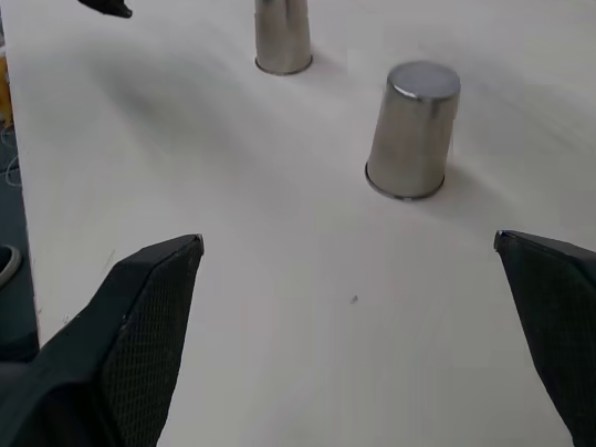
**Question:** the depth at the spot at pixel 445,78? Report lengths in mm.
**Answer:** 254

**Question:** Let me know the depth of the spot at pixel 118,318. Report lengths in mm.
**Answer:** 64

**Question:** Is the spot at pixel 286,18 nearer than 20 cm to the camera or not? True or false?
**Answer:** false

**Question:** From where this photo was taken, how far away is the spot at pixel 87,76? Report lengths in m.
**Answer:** 0.409

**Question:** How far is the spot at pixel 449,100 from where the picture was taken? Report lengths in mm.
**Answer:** 245

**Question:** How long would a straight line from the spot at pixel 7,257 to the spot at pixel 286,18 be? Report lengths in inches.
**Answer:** 40.4

